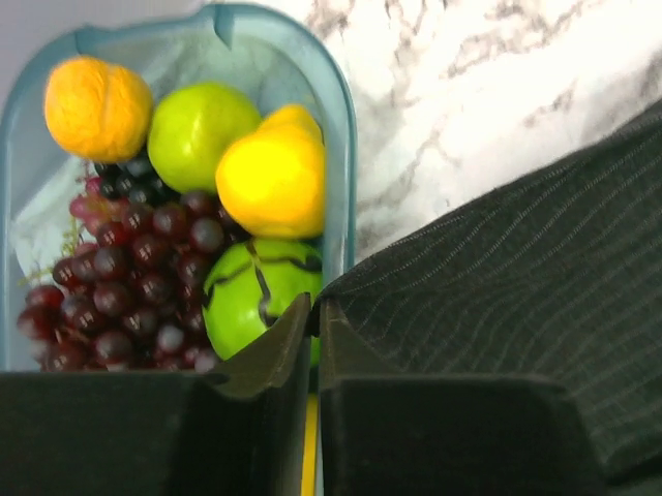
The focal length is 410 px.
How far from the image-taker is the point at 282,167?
20.6 cm

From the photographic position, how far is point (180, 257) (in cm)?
23.9

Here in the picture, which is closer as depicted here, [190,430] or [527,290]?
[190,430]

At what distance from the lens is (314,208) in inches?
8.47

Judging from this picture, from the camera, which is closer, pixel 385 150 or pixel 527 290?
pixel 527 290

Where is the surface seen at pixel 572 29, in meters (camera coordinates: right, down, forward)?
(0.131, -0.123, 0.220)

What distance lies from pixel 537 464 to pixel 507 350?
20.5 centimetres

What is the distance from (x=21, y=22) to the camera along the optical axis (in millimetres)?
258

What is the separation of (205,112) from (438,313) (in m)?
0.17

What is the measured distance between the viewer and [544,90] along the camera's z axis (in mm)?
226

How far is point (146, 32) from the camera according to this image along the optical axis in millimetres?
229

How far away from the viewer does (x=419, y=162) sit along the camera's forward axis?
25.2 centimetres

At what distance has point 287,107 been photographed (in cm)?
25.1

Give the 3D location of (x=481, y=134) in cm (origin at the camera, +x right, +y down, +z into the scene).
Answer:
(8.8, -7.0, 23.9)

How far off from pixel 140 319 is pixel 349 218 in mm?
136

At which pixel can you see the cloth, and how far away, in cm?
(517, 289), 21.6 cm

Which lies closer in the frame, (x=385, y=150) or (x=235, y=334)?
(x=235, y=334)

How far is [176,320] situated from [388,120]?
18.5 cm
